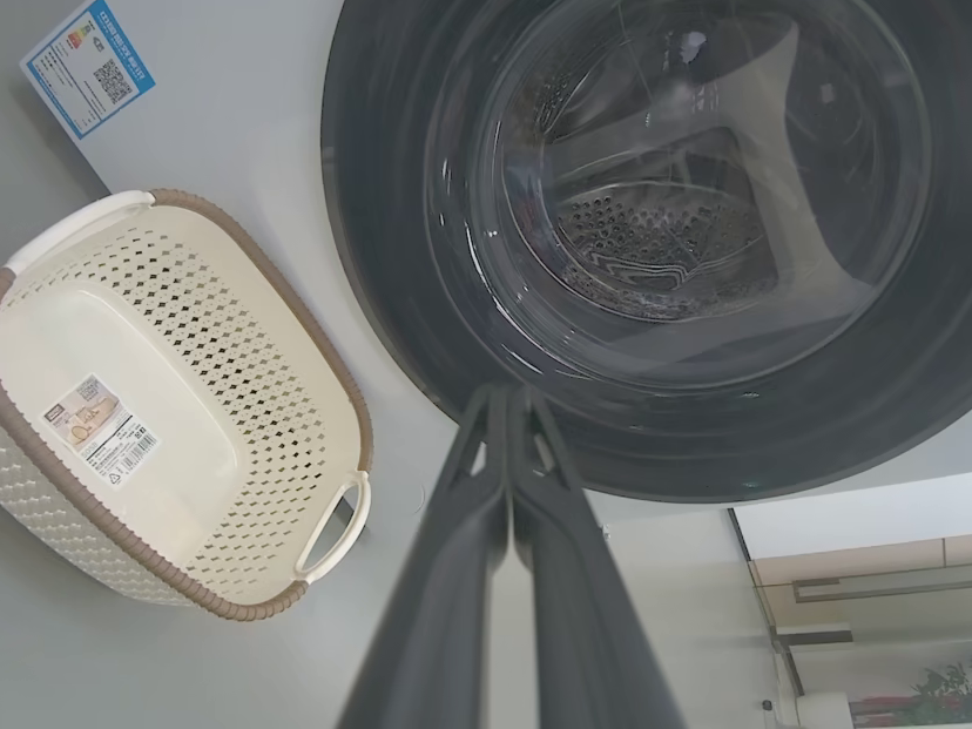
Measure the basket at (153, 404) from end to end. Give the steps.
Real size: about 27.8 cm
Edge pixels: (17, 252), (312, 580)
Apparent size = sqrt((312 - 17)^2 + (580 - 252)^2) = 441 px
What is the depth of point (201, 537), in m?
0.455
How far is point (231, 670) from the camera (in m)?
0.498
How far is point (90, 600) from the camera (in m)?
0.397
